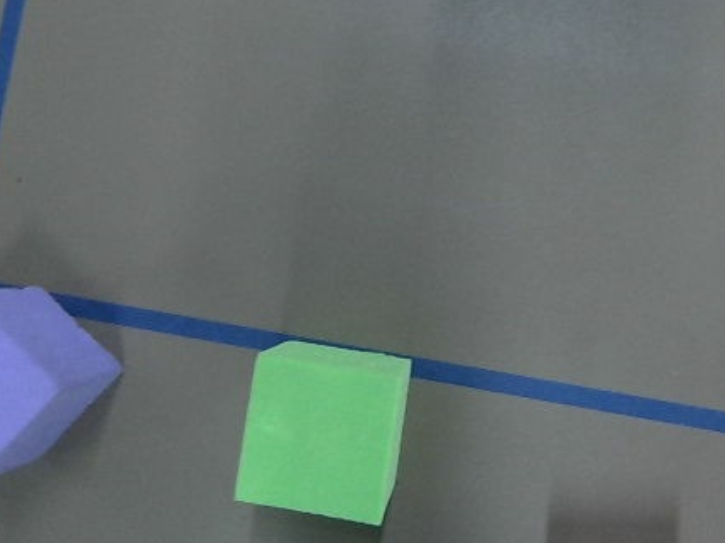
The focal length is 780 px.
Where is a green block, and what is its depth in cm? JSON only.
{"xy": [320, 452], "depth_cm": 30.3}
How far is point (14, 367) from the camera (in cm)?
32.0
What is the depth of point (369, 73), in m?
0.376
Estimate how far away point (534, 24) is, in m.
0.372
